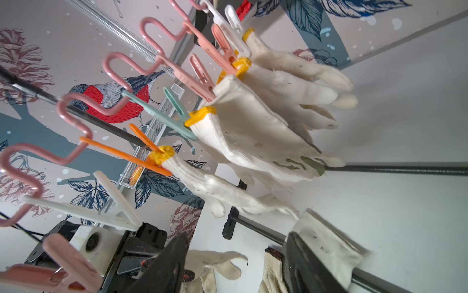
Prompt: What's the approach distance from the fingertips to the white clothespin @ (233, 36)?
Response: Roughly 18 centimeters.

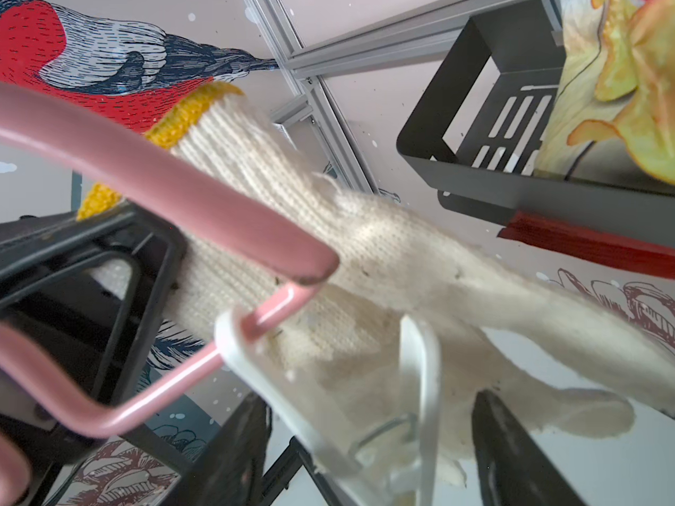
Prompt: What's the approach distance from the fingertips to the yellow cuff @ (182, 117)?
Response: Roughly 3 centimeters.

